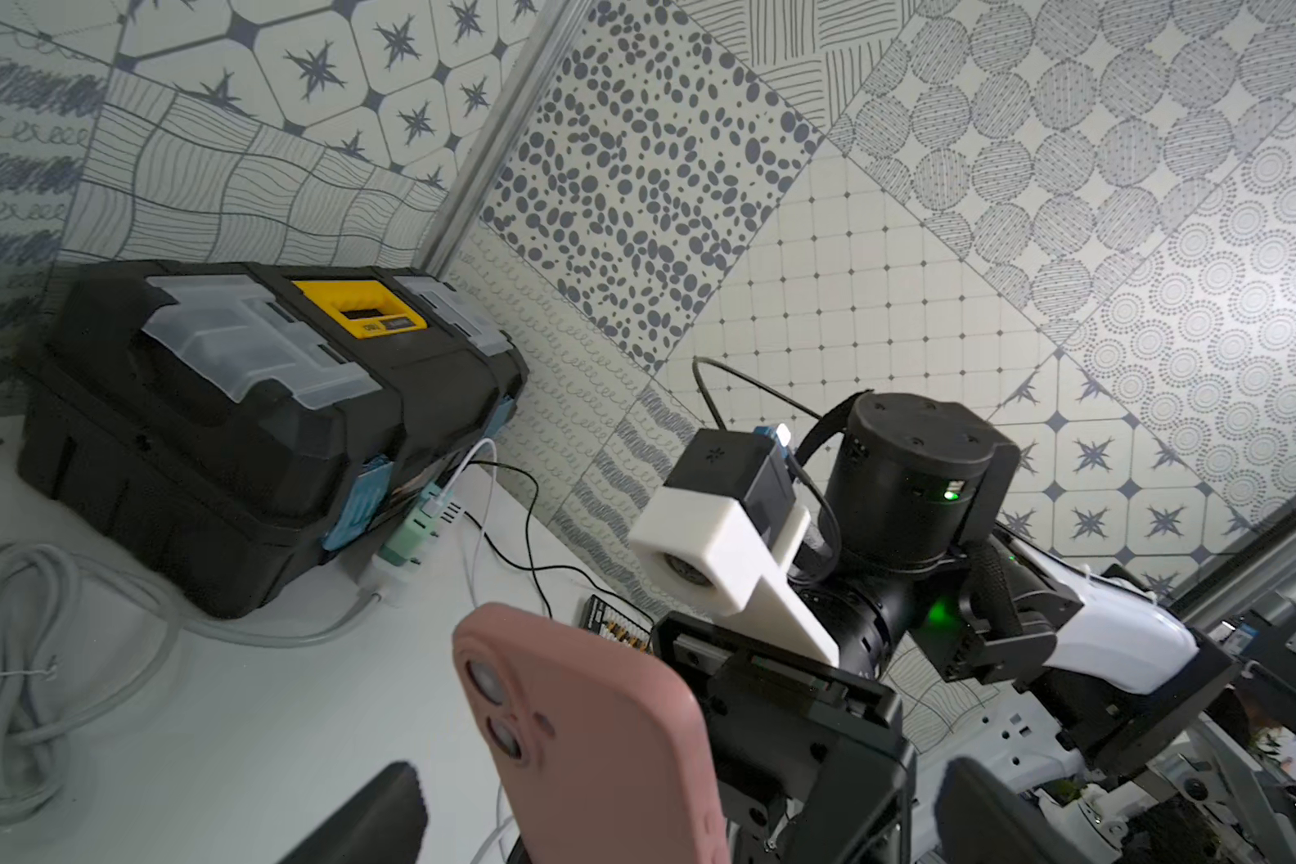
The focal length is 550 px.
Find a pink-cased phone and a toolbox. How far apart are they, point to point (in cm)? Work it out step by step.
Pink-cased phone: at (586, 710), depth ≈ 11.6 cm
Toolbox: at (253, 407), depth ≈ 36.1 cm
Gap in the image plane ≈ 27.6 cm
Depth gap = 36.1 − 11.6 = 24.5 cm
Total distance = √(gap in the image plane² + depth gap²) = √(27.6² + 24.5²) = 36.9 cm
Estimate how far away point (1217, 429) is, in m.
0.640
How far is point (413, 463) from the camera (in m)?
0.507
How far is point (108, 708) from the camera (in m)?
0.323
